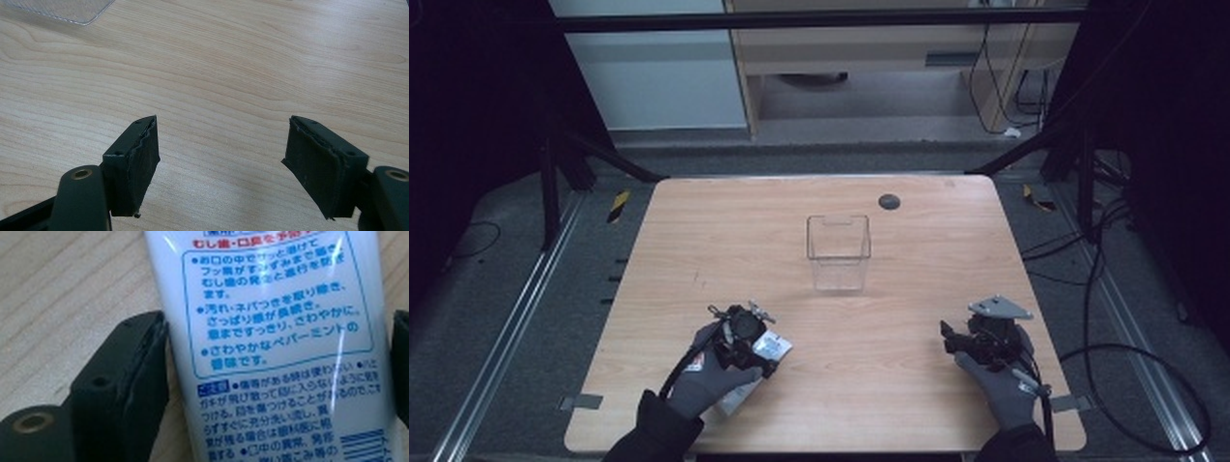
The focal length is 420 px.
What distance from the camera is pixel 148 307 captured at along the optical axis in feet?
0.374

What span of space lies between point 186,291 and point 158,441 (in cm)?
4.5

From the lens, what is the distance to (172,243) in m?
0.091

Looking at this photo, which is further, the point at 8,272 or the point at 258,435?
the point at 8,272

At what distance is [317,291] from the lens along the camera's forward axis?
8.4cm

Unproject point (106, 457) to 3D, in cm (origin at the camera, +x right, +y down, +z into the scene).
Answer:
(-1.6, 1.8, 7.2)

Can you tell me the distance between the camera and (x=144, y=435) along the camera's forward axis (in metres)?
0.080

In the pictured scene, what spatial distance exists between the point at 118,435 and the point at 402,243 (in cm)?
9.0

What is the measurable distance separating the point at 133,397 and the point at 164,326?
2.2 centimetres

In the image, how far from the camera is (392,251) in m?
0.110

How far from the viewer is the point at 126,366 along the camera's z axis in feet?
0.241

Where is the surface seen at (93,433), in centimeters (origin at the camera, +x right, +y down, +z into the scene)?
(-1.8, 1.4, 7.0)

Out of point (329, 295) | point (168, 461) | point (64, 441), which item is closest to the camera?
point (64, 441)

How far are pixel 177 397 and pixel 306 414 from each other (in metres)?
0.032

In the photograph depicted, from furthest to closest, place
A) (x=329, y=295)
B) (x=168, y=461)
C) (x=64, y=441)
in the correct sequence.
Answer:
(x=168, y=461) > (x=329, y=295) > (x=64, y=441)

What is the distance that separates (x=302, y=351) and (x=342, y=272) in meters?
0.019

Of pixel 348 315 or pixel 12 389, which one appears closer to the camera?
pixel 348 315

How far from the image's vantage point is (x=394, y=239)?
11.0 centimetres

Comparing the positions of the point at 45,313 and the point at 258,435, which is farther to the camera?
the point at 45,313

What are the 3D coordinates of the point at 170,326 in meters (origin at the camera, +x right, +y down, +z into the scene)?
(-0.007, -0.004, 0.091)

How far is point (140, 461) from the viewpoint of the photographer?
78 mm

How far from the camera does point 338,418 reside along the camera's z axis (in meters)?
0.081
